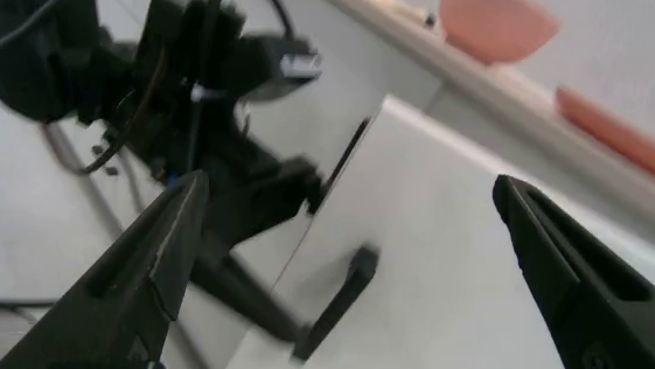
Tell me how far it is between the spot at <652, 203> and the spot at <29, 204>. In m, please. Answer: Straight line: 1.190 m.
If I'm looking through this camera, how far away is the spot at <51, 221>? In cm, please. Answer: It's 93.3 cm away.
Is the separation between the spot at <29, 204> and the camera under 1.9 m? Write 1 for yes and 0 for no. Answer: 1
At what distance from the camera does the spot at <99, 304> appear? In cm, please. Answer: That's 7.1 cm.
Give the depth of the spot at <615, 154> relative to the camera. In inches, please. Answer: Around 12.0 in.
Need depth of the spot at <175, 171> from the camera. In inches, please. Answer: It's roughly 9.0 in from the lens.
